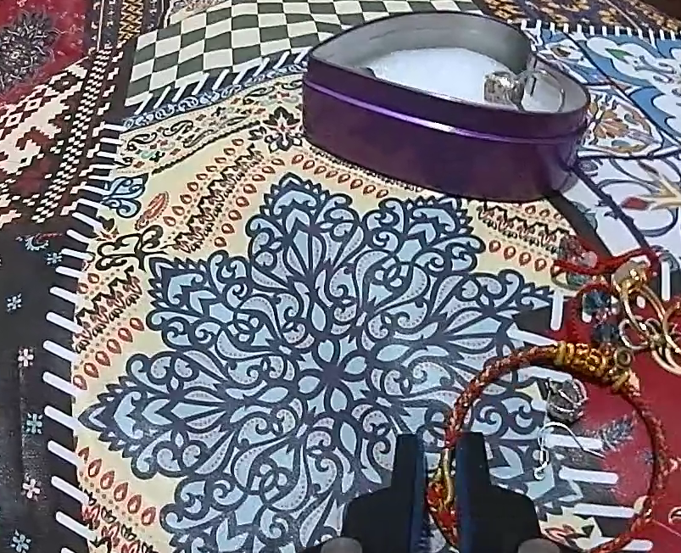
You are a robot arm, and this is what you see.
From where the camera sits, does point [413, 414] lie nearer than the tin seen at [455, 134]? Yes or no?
Yes.
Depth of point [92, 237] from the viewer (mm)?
176 mm.
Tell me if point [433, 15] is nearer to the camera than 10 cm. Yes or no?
No.
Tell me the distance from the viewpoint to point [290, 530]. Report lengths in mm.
118 mm.
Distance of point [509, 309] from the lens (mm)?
139 mm.
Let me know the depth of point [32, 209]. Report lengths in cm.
18.5 cm.
